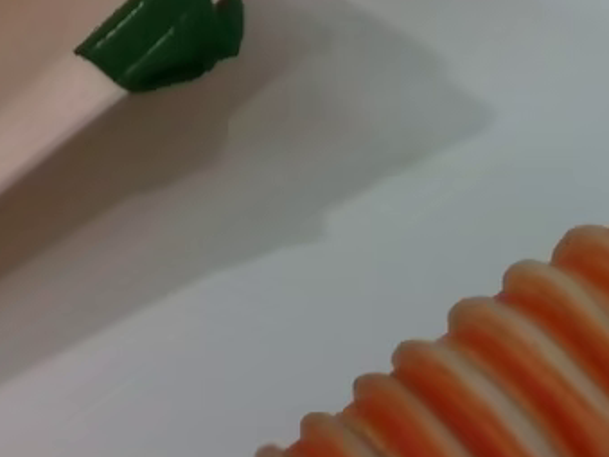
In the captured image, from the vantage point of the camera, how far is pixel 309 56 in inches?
15.49

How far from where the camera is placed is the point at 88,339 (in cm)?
31.0

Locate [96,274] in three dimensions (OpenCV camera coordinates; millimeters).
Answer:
(-61, 13, 329)

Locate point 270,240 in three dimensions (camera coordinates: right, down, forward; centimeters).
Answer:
(-1.0, 0.3, 32.6)

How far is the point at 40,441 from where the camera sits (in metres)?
0.287

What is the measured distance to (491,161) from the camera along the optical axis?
0.334m

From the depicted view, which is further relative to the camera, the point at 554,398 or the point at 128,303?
the point at 128,303

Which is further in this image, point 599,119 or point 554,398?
point 599,119

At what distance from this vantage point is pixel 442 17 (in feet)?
1.302

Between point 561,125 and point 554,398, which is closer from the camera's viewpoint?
point 554,398

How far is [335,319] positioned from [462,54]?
4.97 inches

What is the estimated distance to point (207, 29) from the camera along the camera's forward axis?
0.954ft

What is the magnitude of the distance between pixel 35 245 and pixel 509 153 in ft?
0.487

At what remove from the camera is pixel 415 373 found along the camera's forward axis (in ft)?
0.746

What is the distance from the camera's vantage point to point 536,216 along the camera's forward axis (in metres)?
0.312

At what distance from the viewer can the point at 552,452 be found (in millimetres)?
212

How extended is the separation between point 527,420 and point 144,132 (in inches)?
7.96

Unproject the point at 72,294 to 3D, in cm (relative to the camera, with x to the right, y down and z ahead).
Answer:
(-6.7, 1.9, 32.5)

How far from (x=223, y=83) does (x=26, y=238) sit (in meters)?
0.090

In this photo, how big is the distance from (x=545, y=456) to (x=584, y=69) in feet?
0.601

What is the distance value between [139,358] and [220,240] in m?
0.047
